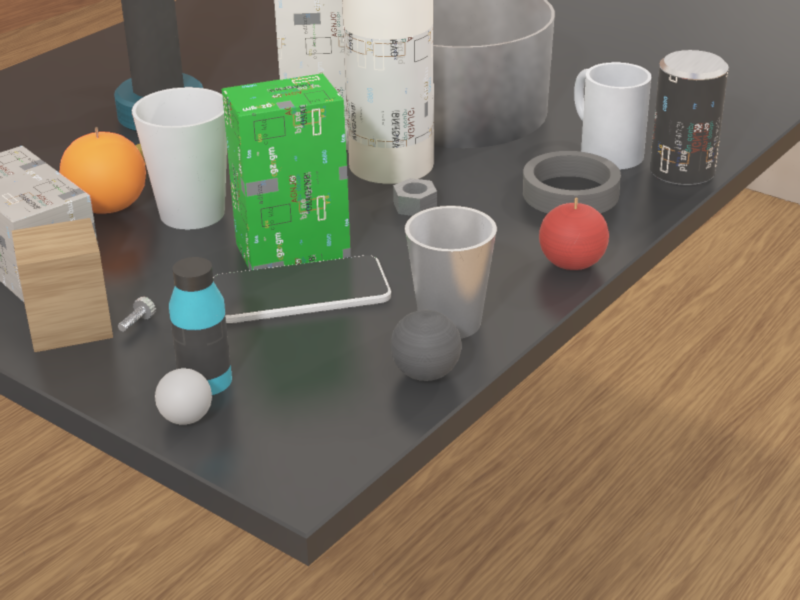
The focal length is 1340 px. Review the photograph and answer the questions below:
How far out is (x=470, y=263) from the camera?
1.077 metres

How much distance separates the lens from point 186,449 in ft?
3.304

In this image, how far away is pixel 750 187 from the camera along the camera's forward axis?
3.130m

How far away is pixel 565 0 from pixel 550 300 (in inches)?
29.51

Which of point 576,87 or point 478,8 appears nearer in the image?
point 576,87

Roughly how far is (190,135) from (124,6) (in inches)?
10.72

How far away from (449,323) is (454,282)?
0.045 m

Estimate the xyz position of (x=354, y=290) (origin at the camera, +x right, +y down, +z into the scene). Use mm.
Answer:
(-40, -8, 1177)

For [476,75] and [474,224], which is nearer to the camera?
[474,224]

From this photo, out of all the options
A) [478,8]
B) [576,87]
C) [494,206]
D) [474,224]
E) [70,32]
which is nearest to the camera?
[474,224]

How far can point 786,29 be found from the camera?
169.8 centimetres

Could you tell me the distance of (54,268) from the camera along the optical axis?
1085 millimetres

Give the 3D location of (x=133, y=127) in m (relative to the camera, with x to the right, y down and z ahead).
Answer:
(-0.292, -0.189, 1.469)

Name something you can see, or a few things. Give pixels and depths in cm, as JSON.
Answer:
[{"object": "can", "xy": [688, 117], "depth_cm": 130.2}, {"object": "cup", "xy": [185, 154], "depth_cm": 123.6}]

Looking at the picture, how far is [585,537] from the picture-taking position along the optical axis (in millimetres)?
2155

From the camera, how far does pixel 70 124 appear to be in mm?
1494

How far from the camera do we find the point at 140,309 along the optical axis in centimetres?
114.8

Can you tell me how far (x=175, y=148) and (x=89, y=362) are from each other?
0.769 ft
